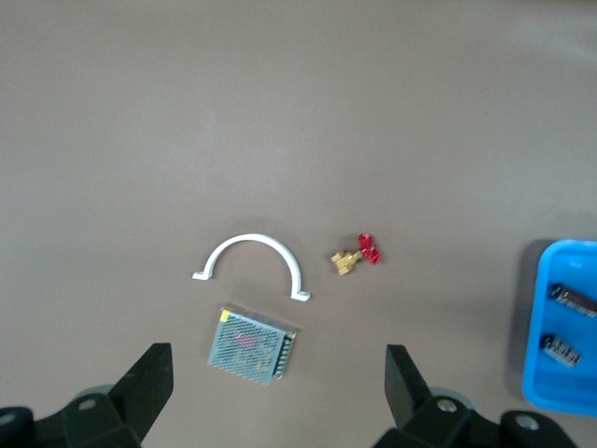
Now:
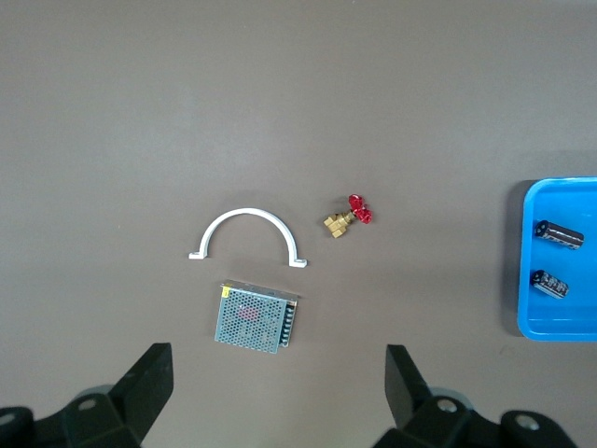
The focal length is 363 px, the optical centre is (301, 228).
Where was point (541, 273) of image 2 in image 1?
[552, 337]
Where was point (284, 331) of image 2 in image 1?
[278, 363]
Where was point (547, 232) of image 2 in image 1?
[562, 295]
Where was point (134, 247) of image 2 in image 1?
[141, 260]
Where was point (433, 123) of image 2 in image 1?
[452, 171]
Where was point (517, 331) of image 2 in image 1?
[520, 395]
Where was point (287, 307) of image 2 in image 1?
[285, 339]
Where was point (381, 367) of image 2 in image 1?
[375, 413]
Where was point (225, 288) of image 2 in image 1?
[225, 312]
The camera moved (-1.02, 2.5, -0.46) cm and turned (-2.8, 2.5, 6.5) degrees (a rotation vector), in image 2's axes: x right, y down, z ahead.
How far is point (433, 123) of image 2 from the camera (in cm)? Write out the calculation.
Same point in image 1: (452, 171)
Lens distortion: small
Without the rotation = (452, 171) rotated by (2.8, -2.5, -6.5) degrees = (427, 138)
Disparity in y = 138 - 123 = 15 px
Pixels from centre = 138 - 228 = -90 px
Depth = (focal length × move down - pixels from centre × move ahead) / disparity = (363 × 2.5 - (-90) × (-0.46)) / 15 = (907.5 - 41.4) / 15 = 866.1 / 15 = 57.7 cm
